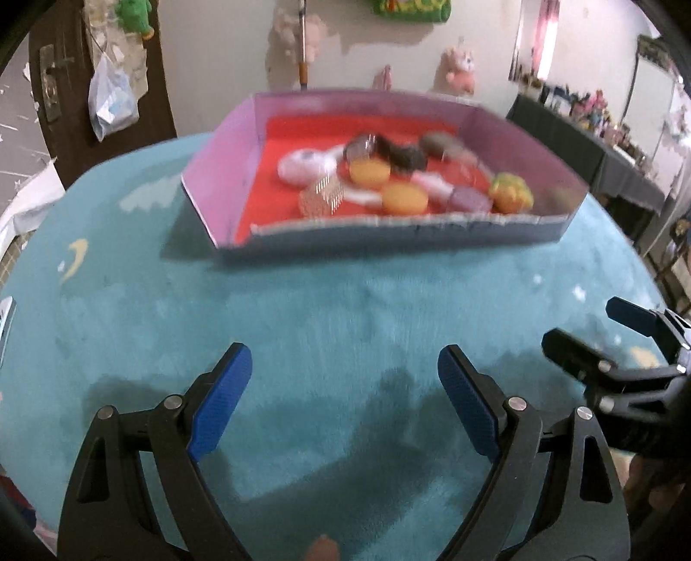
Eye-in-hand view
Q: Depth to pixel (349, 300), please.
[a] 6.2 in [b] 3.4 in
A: a
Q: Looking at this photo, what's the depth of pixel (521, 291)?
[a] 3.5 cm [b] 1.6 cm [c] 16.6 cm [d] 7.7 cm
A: c
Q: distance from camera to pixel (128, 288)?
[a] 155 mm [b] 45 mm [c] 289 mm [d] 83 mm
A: a
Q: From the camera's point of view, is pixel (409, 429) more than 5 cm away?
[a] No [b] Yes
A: b
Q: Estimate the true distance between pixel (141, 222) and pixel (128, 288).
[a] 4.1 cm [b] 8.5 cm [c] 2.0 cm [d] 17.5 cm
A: b
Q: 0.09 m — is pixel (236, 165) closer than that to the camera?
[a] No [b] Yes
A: a
